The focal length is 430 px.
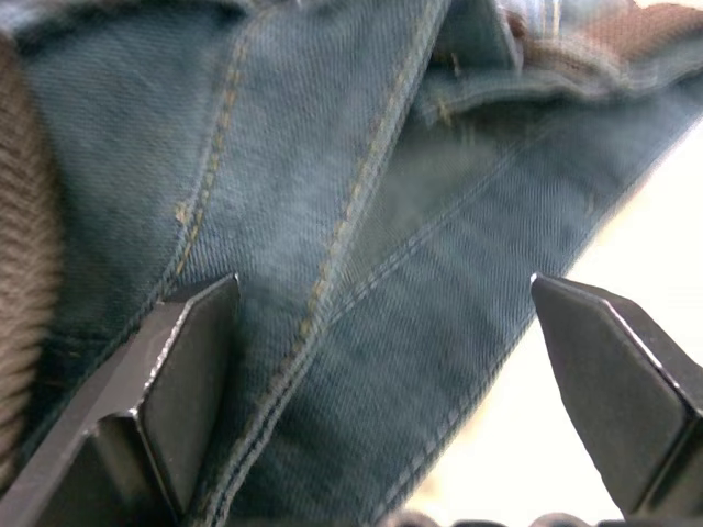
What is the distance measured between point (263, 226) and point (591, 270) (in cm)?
11.2

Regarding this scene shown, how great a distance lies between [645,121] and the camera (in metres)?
0.178

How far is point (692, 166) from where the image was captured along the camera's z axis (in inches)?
7.45

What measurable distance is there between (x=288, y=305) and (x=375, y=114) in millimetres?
50

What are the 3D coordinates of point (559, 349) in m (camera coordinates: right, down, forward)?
(0.043, 0.018, 0.089)

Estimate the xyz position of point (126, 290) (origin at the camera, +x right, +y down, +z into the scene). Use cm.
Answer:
(-4.8, 0.6, 9.2)

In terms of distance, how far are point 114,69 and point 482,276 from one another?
0.109 meters

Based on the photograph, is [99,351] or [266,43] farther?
[266,43]

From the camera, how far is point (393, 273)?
0.368 feet

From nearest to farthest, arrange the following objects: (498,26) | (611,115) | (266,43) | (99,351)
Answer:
(99,351)
(266,43)
(498,26)
(611,115)

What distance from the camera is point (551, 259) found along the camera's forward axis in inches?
5.33

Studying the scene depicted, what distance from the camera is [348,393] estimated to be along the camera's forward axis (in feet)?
0.325

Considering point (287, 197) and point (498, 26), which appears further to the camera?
point (498, 26)

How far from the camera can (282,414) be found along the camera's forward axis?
90 mm

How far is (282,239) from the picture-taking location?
0.099 meters

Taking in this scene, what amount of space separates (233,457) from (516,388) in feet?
0.246

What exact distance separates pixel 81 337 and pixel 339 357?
55 millimetres

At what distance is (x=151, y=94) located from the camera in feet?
0.339

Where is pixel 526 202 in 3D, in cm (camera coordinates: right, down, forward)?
(5.8, -2.0, 14.2)

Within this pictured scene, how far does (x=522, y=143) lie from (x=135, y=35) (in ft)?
0.404

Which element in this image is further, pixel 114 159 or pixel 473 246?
pixel 473 246

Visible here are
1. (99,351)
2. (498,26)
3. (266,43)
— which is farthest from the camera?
(498,26)

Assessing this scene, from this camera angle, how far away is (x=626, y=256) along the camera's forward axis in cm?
15.1
